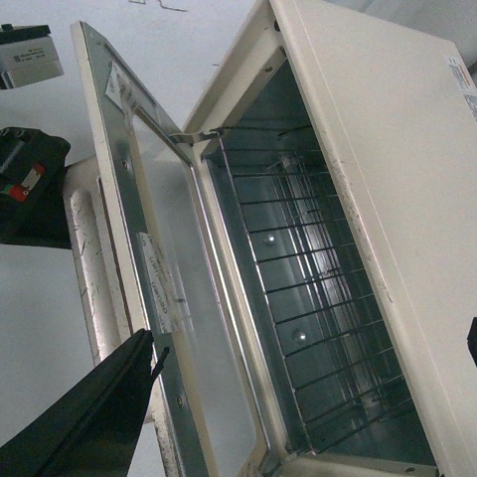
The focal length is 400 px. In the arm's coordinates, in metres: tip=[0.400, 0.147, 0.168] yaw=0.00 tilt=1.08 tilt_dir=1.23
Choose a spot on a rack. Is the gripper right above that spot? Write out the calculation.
Rack: at (313, 288)
Going straight down, the gripper lands at: (216, 358)
Error right in the picture ≈ 0.171 m
Error up in the picture ≈ 0.106 m
Picture right, in the arm's axes = (cos(yaw), sin(yaw)) = (cos(0.00), sin(0.00)) = (1.000, 0.000)
Picture up, in the arm's axes = (-sin(yaw), cos(yaw)) = (0.000, 1.000)
Move = error right * picture right + error up * picture up = 0.171 * (1.000, 0.000) + 0.106 * (0.000, 1.000) = (0.171, 0.106) m
New position = tip + move = (0.400, 0.147) + (0.171, 0.106) = (0.571, 0.253) m
Distance to move = sqrt(0.171^2 + 0.106^2) = 0.201 m
Lined up (within 0.02 m)? 0.201 >= 0.02, so no
